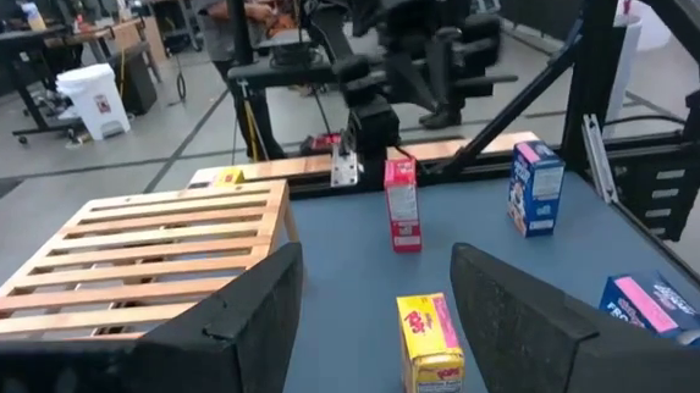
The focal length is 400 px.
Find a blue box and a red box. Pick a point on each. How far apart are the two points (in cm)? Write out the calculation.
Blue box: pixel (538, 164), depth ≈ 52.0 cm
Red box: pixel (400, 167), depth ≈ 55.8 cm
Offset across the image ≈ 17.7 cm
Depth offset = 55.8 − 52.0 = 3.8 cm
Total distance = √(offset across the image² + depth offset²) = √(17.7² + 3.8²) = 18.1 cm
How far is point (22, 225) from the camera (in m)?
2.569
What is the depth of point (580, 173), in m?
0.703
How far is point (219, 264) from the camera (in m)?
0.354
